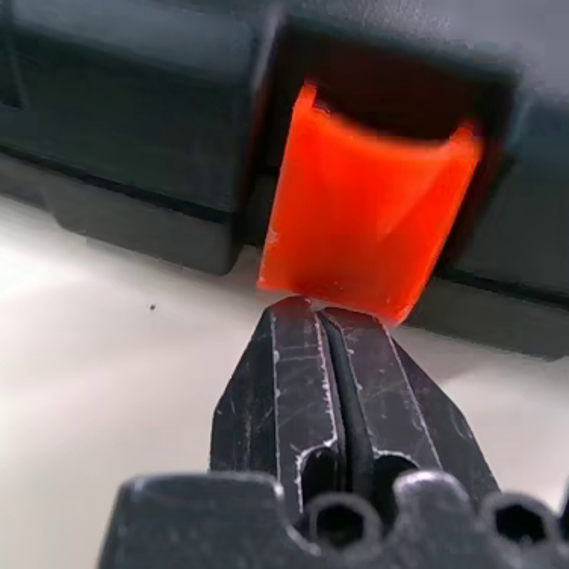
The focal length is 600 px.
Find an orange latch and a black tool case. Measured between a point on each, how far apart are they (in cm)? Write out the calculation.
Orange latch: at (368, 200), depth ≈ 8.2 cm
Black tool case: at (109, 102), depth ≈ 9.0 cm
Gap across the image ≈ 4.1 cm
Depth gap = 9.0 - 8.2 = 0.8 cm
Total distance = √(gap across the image² + depth gap²) = √(4.1² + 0.8²) = 4.2 cm
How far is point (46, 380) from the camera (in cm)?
11.5
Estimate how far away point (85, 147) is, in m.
0.101
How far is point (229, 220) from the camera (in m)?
0.109
